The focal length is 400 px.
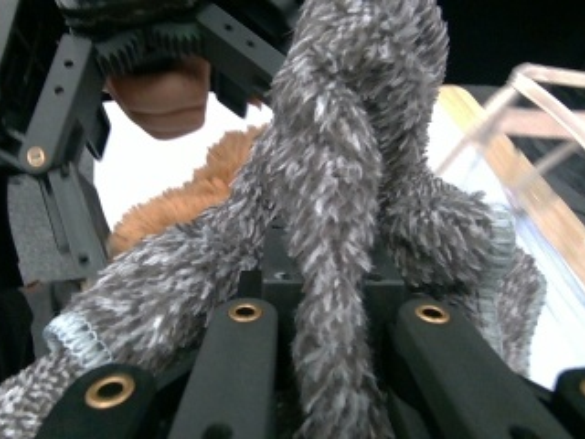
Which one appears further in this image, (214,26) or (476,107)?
(476,107)

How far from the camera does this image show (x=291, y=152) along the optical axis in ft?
0.280

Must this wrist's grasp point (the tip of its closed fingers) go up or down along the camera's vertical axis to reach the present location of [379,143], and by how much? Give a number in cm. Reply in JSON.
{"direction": "up", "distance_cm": 2.4}

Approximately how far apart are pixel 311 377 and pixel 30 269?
126.7 cm

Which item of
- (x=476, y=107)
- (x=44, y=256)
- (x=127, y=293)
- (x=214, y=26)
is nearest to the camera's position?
(x=127, y=293)

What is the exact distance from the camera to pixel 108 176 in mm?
459

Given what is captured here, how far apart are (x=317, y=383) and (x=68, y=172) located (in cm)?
11.0

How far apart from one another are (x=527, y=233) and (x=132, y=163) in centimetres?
48.2

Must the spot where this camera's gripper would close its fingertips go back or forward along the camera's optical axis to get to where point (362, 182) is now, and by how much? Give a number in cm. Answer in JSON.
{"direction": "back", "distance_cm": 3.2}

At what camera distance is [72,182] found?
5.06 inches

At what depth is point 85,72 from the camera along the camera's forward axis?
14.1 centimetres

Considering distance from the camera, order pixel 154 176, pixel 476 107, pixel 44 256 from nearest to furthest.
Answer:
pixel 154 176 < pixel 476 107 < pixel 44 256

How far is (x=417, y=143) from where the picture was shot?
0.095m

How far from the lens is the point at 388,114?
8.9cm

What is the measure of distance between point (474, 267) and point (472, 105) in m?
0.666

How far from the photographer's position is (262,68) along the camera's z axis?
0.148 meters

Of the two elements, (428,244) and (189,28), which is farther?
(189,28)

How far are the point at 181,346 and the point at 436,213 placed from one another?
0.063 m

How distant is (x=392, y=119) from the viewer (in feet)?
0.294

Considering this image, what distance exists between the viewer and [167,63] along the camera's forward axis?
17.0cm

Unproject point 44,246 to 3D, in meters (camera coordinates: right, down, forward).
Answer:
(-0.735, 0.079, 1.142)

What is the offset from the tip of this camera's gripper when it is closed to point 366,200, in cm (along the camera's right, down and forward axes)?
(1.1, -1.0, -3.1)

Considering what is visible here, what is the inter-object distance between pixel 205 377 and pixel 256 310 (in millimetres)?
18

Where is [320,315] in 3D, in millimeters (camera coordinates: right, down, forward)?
(5, 18, 73)

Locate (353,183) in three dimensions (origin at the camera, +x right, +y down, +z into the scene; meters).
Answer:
(0.012, -0.007, 0.080)

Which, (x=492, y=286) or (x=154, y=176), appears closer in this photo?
(x=492, y=286)

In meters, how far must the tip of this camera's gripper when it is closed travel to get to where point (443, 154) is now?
0.500
